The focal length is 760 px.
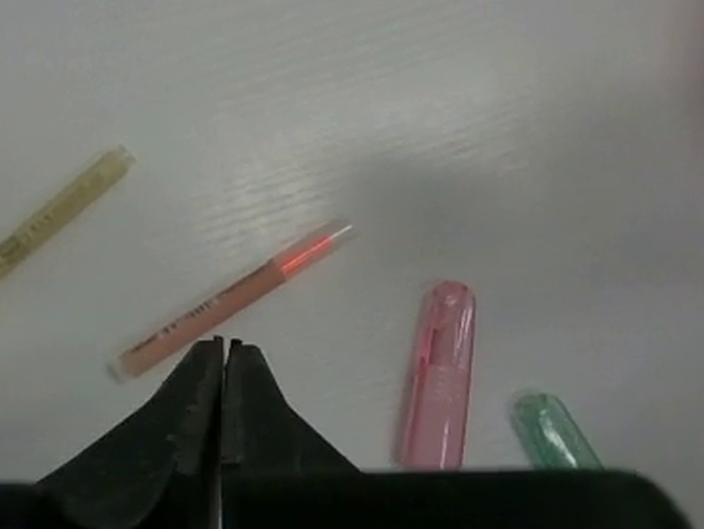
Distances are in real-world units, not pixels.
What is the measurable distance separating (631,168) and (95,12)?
0.257 metres

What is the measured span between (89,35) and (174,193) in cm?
7.7

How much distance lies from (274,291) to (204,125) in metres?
0.078

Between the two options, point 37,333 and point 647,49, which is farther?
point 647,49

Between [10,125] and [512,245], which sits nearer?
[10,125]

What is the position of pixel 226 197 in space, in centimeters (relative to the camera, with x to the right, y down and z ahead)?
(-5.5, -2.9, 32.2)

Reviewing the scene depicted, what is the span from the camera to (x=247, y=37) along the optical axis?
328mm

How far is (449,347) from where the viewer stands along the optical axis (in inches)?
13.29

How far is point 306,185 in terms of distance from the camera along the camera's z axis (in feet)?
1.088

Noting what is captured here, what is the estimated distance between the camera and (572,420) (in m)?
0.359

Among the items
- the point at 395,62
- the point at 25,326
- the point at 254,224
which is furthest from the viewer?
the point at 395,62

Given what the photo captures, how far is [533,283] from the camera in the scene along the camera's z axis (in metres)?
0.358

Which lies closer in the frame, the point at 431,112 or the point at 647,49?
the point at 431,112

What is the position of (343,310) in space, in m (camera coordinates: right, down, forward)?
(-0.005, 0.020, 0.333)

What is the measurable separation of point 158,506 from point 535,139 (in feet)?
1.054

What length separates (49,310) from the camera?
300 millimetres

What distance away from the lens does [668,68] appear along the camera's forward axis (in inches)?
15.06

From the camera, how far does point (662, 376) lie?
0.373 meters

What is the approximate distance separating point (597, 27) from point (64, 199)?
26.0 cm

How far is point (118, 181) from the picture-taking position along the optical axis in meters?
0.310

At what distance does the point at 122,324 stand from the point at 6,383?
0.173 feet

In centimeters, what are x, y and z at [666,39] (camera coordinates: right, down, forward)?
(15.1, -10.9, 38.3)

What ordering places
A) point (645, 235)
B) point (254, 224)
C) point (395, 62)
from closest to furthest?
point (254, 224)
point (395, 62)
point (645, 235)
